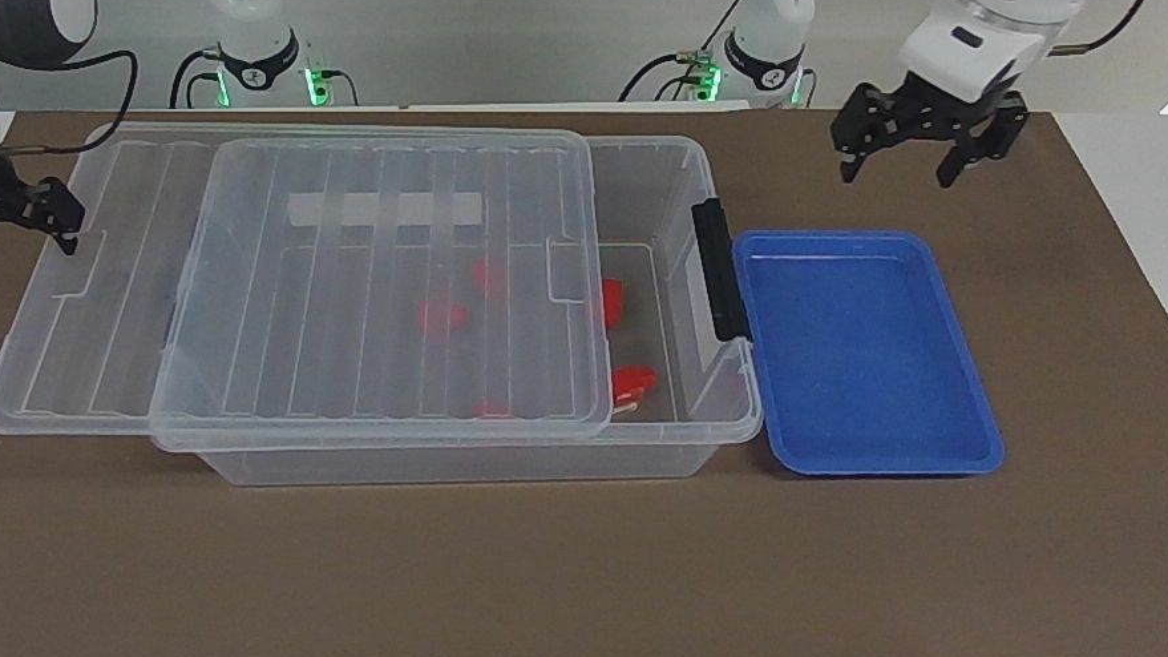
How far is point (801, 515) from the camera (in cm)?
89.3
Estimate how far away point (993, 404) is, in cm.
95.6
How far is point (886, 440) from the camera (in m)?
0.940
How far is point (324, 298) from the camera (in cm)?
83.1
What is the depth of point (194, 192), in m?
0.908
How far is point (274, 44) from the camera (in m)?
1.250
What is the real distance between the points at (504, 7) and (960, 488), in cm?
135.6
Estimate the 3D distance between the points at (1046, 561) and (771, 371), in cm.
33.8
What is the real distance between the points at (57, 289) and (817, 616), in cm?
84.3
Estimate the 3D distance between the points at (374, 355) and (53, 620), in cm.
42.0
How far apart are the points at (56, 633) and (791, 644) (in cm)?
73.1
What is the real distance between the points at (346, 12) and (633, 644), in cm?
148.3
